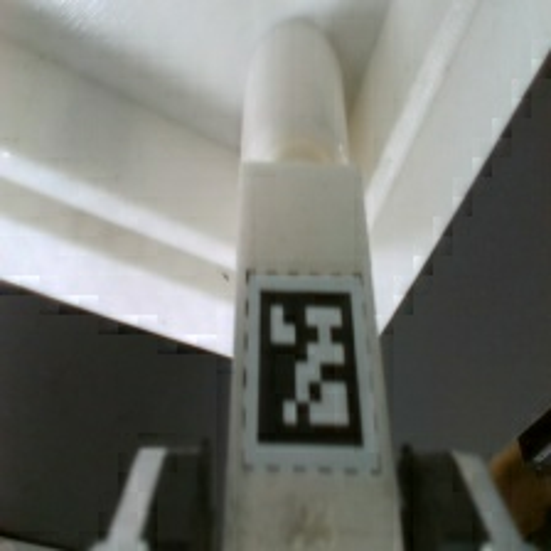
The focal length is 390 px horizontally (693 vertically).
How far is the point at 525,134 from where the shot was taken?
141mm

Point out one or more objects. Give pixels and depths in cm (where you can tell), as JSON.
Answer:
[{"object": "tag", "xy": [313, 365]}, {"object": "leg", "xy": [293, 94], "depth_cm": 10.8}]

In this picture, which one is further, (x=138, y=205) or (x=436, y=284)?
(x=436, y=284)

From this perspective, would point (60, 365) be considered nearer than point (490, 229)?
No

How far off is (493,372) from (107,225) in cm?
19.6

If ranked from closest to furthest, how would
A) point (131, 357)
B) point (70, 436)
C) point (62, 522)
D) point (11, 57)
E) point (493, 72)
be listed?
point (493, 72) < point (11, 57) < point (131, 357) < point (70, 436) < point (62, 522)

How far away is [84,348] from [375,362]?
179 mm

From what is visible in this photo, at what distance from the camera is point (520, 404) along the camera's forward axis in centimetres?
22.8

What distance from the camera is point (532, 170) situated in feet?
0.488

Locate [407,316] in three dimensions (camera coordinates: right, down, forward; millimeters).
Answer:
(62, 12, 190)

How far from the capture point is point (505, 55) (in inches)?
3.73

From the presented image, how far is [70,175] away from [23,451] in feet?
0.671

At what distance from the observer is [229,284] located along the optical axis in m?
0.138

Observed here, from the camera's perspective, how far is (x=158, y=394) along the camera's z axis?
8.87 inches

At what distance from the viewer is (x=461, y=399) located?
225 millimetres

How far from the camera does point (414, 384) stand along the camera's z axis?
0.718ft

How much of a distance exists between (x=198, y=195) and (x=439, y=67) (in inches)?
2.91

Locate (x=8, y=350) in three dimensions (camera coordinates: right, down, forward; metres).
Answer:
(-0.142, 0.024, 0.205)
